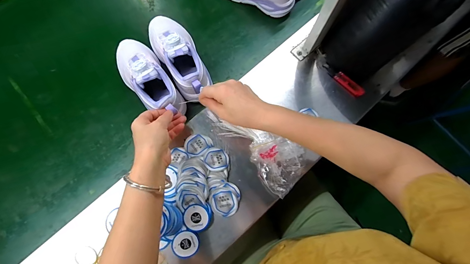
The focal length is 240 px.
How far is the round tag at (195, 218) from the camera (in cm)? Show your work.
Edge pixels: (196, 204), (196, 231)
Physical span ≈ 5.1 cm
Apparent span = 231 − 204 = 27 px
Distance = focal length × physical span / apparent span = 240 × 5.1 / 27 = 45.3 cm
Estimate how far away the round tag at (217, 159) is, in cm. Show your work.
Edge pixels: (203, 159), (229, 159)
Physical span ≈ 5.1 cm
Apparent span = 229 − 203 = 26 px
Distance = focal length × physical span / apparent span = 240 × 5.1 / 26 = 47.1 cm
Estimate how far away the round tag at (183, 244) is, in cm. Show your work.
Edge pixels: (185, 230), (185, 258)
Physical span ≈ 5.2 cm
Apparent span = 258 − 230 = 28 px
Distance = focal length × physical span / apparent span = 240 × 5.2 / 28 = 44.6 cm
